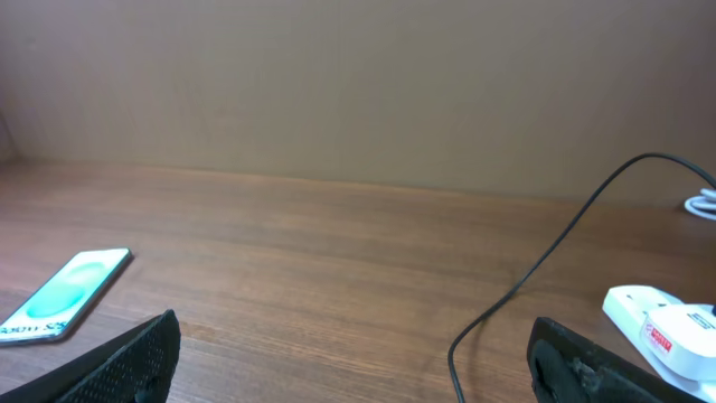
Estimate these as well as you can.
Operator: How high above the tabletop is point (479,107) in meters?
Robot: 0.138 metres
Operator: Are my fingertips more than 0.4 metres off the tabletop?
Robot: no
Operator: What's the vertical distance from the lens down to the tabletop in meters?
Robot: 0.257 metres
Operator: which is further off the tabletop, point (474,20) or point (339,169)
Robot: point (474,20)
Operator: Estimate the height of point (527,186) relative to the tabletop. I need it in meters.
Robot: 0.016 metres
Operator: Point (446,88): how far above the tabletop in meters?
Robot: 0.166 metres
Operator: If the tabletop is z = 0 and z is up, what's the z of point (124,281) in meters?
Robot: 0.000 metres
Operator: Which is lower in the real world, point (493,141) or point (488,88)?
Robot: point (493,141)
